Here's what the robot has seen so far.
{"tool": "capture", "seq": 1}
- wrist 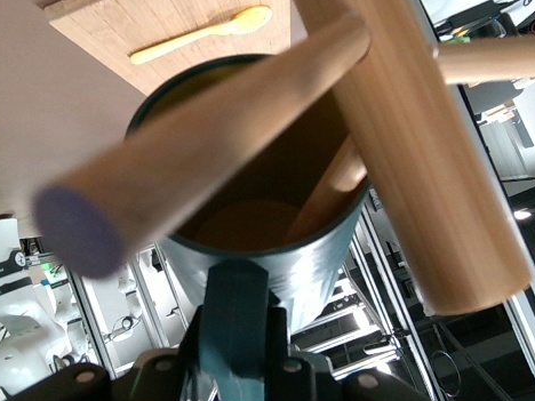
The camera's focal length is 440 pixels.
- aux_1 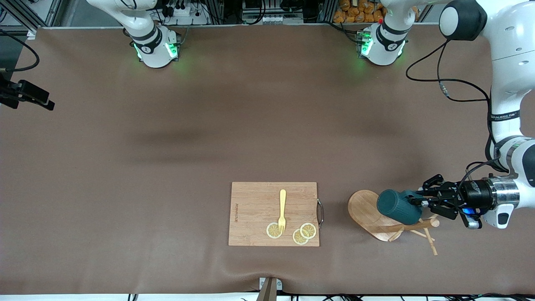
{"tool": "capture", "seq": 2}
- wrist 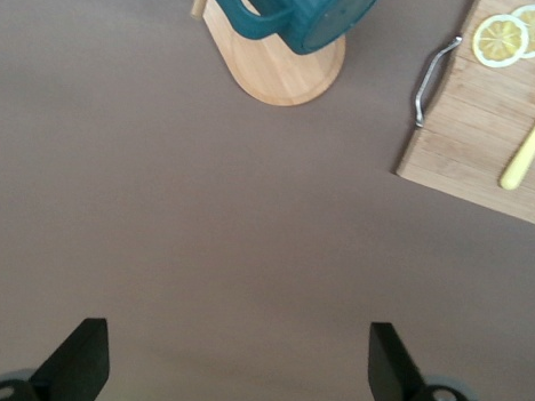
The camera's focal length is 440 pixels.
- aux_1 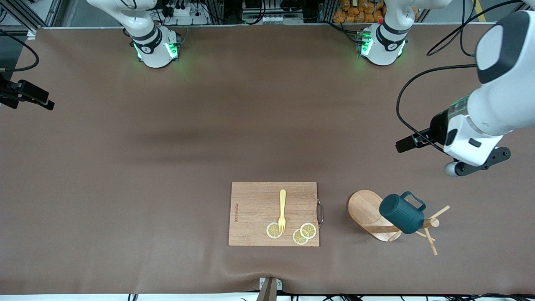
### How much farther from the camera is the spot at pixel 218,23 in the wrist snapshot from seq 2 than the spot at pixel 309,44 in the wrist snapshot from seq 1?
40.4cm

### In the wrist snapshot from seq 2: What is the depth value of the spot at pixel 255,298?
61.2cm

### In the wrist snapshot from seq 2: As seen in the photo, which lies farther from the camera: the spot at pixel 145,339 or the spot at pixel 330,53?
the spot at pixel 145,339

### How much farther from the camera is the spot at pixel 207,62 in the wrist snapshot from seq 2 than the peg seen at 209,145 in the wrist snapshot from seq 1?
44.1cm

